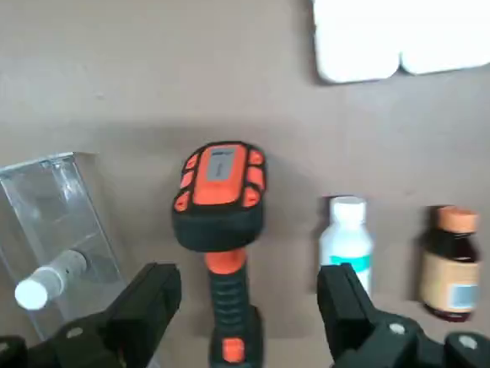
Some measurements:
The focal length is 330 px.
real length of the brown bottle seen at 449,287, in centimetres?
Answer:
Around 9.9 cm long.
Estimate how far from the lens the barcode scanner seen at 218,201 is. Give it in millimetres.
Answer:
About 197 mm from the camera.
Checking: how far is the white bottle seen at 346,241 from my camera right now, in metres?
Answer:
Maybe 0.270 m.
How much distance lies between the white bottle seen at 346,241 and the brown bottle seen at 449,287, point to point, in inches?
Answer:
Roughly 3.9 in.
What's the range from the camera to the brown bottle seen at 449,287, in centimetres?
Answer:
I'd estimate 27.7 cm.
